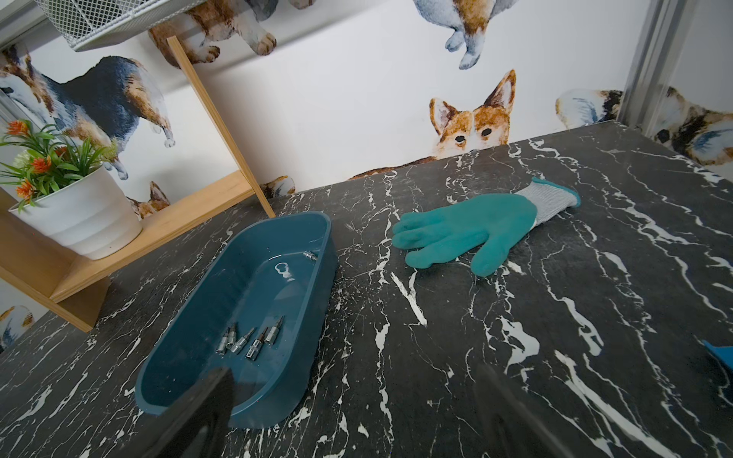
1. Compute the depth of the box at (277, 397) in camera coordinates. Give it in centimeters. Round it.
21 centimeters
2. If I'm looking through this camera, how far away is the spot at (483, 123)? Give it in centimeters. Round it.
49 centimeters
3. Compute the depth of the spot at (463, 51) in camera coordinates. Give it in centimeters. Round it.
43 centimeters
